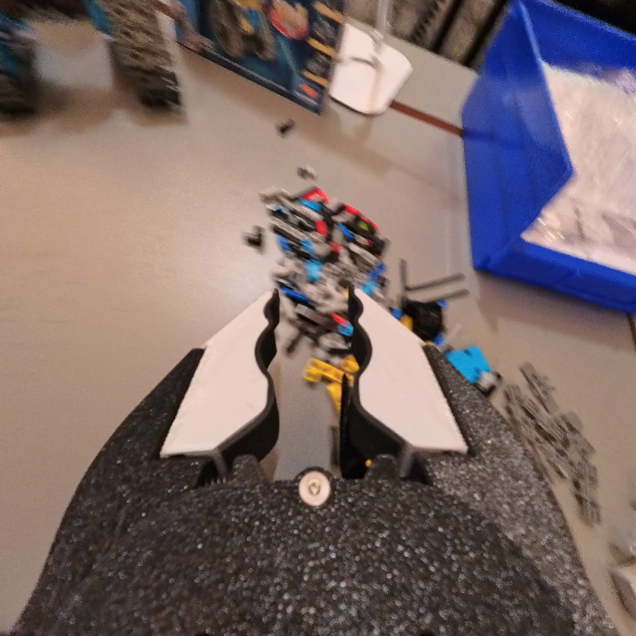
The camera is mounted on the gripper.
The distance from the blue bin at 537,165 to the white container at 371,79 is 256 millimeters.
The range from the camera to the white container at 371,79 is 338 millimeters.
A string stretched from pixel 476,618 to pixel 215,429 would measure 58 millimeters.
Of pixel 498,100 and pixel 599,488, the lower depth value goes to pixel 599,488.
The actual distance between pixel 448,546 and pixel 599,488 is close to 256 millimeters.
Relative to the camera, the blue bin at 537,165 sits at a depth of 195 millimeters.
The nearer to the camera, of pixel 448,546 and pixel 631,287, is pixel 448,546.
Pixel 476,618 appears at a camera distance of 38 millimeters.
